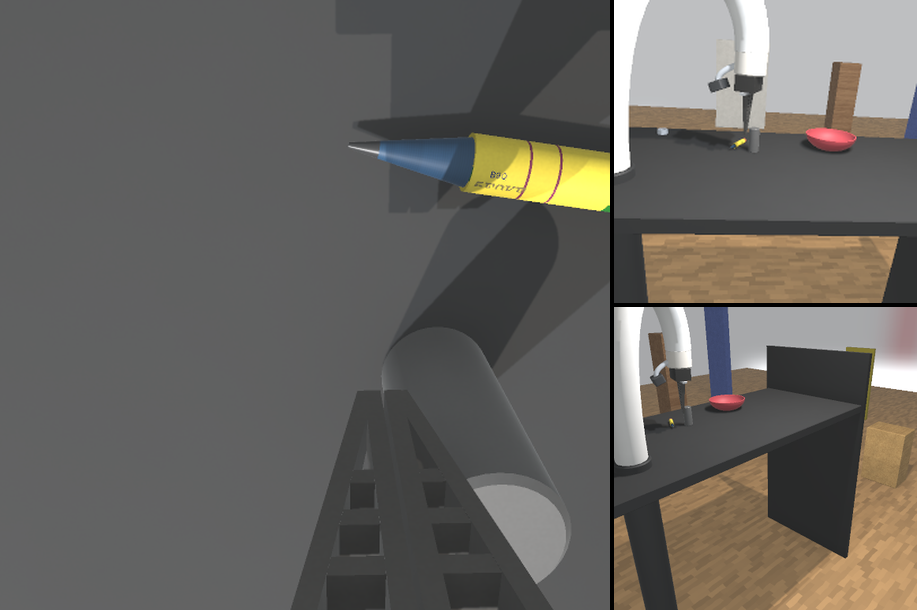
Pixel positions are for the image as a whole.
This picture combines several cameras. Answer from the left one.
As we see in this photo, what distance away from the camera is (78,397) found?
17.1 centimetres

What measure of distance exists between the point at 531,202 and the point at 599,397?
0.056m

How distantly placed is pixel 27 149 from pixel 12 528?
0.105 meters

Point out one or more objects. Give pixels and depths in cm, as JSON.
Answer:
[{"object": "cylinder", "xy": [484, 441], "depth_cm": 11.5}, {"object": "marker", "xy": [568, 176], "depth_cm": 13.6}]

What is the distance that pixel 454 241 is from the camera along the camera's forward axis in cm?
15.5

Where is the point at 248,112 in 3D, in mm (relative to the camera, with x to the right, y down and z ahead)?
(-12, -42, 145)

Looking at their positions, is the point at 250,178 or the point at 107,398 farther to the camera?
the point at 107,398

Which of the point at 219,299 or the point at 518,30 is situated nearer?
the point at 518,30

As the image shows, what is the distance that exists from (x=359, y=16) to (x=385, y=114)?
21 mm

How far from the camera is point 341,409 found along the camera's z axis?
0.172 metres

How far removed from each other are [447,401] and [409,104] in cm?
6.4

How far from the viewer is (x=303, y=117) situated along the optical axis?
14.5cm

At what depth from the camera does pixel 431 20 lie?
0.137 meters

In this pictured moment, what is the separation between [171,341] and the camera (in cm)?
16.5

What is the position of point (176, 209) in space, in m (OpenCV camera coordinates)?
(-0.029, -0.022, 0.153)

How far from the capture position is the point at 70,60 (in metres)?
0.142

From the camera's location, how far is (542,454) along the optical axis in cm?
17.6
